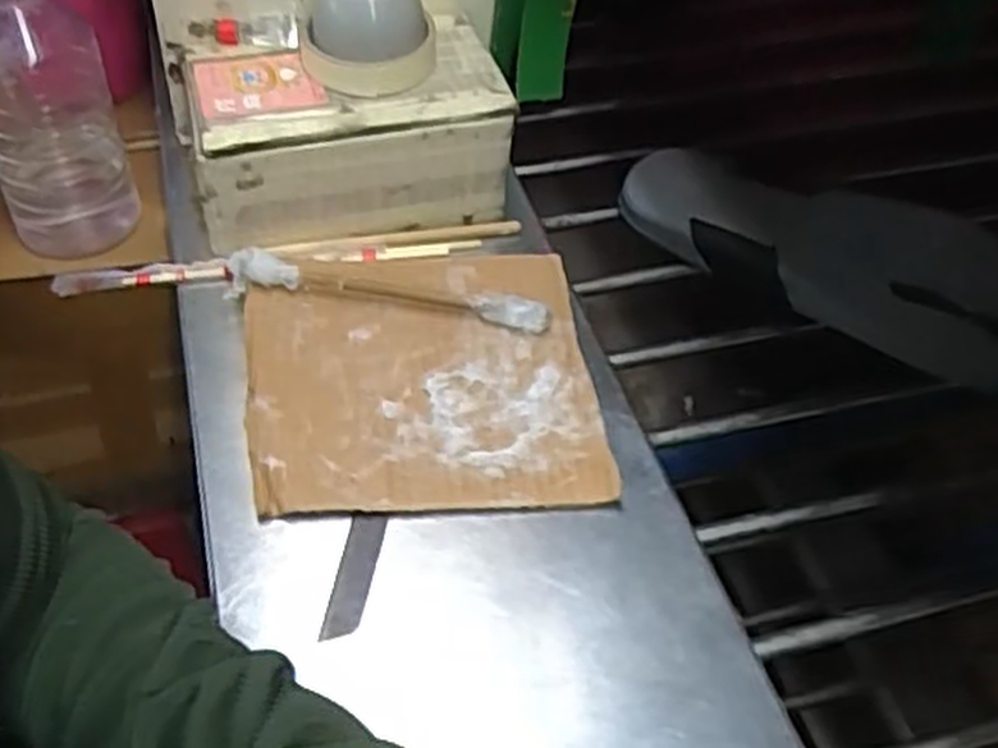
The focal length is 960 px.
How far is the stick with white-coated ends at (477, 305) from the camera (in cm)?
55.9
